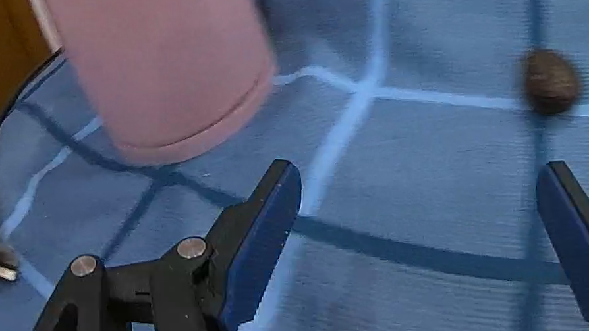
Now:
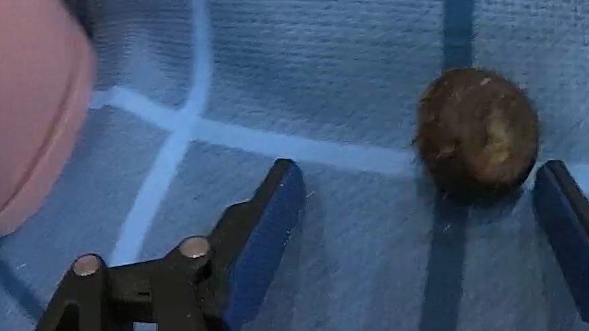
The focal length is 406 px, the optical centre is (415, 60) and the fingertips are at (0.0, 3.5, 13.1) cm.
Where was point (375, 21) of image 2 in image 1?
[488, 32]
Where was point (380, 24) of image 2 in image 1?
[491, 33]
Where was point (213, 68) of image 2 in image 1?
[388, 59]
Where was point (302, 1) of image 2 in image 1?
[445, 21]
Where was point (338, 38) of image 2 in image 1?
[467, 41]
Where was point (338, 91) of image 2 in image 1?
[469, 69]
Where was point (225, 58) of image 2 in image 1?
[397, 53]
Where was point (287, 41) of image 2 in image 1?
[436, 43]
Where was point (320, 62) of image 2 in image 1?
[457, 53]
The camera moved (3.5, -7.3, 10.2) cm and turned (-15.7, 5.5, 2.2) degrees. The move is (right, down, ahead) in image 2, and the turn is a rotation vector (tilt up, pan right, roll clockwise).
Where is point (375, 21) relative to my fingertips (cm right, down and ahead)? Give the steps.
Match in image 1: (488, 32)
Lens distortion: small
With the camera's turn undone = (488, 32) rotated by (15.7, -5.5, -2.2) degrees = (448, -86)
Disparity in y = -86 - 21 = -107 px
Pixels from centre = -86 - 60 = -146 px
Depth = (focal length · move down - pixels from centre · move ahead) / disparity = (406 · (-7.3) - (-146) · 10.2) / (-107) = (-2963.8 - (-1489.2)) / (-107) = -1474.6 / (-107) = 13.8 cm
Right of the camera = (x - centre x) · depth / focal length = (375 - 415) · 13.8 / 406 = -1.4 cm
Down from the camera = (y - centre y) · depth / focal length = (21 - 60) · 13.8 / 406 = -1.3 cm
From the fingertips = (right, down, depth) - fingertips = (-1.4, -1.3, 13.8) - (0.0, 3.5, 13.1) = (-1.4, -4.8, 0.7) cm
Would closing now pinch that exact spot? no
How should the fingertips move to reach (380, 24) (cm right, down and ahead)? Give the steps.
Match in image 1: (491, 33)
Lens distortion: small
With the camera's turn undone = (491, 33) rotated by (15.7, -5.5, -2.2) degrees = (451, -85)
Disparity in y = -85 - 24 = -109 px
Pixels from centre = -85 - 60 = -145 px
Depth = (focal length · move down - pixels from centre · move ahead) / disparity = (406 · (-7.3) - (-145) · 10.2) / (-109) = (-2963.8 - (-1479)) / (-109) = -1484.8 / (-109) = 13.6 cm
Right of the camera = (x - centre x) · depth / focal length = (380 - 415) · 13.6 / 406 = -1.2 cm
Down from the camera = (y - centre y) · depth / focal length = (24 - 60) · 13.6 / 406 = -1.2 cm
From the fingertips = (right, down, depth) - fingertips = (-1.2, -1.2, 13.6) - (0.0, 3.5, 13.1) = (-1.2, -4.7, 0.5) cm
Would closing now pinch that exact spot? no
